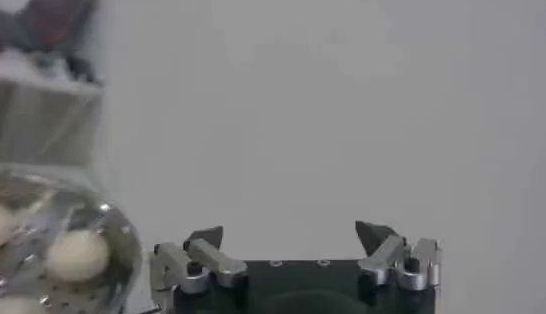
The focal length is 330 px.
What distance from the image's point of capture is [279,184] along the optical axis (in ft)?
1.692

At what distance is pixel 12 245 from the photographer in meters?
0.438

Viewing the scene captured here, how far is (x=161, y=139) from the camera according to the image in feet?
2.337

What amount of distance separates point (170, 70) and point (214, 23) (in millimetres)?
153

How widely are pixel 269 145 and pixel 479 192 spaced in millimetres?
298

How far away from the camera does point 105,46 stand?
900 mm

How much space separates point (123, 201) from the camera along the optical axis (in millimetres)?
789

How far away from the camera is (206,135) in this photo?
2.057ft

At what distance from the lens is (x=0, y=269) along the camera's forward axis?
1.319 ft

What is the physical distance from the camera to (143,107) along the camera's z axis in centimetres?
76.5

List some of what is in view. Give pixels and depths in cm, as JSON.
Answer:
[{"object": "steamer", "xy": [114, 254], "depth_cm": 46.2}]

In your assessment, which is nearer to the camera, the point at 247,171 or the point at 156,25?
the point at 247,171

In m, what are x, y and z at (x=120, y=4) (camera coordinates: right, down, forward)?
(-0.410, -0.410, 0.868)

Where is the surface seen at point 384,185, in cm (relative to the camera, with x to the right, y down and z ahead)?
(14.2, 3.6, 41.5)

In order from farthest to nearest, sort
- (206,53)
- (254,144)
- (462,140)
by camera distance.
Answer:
(206,53), (254,144), (462,140)

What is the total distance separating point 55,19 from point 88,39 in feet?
0.399

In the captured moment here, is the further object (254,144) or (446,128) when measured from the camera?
(254,144)

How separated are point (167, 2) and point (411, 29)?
22.28 inches
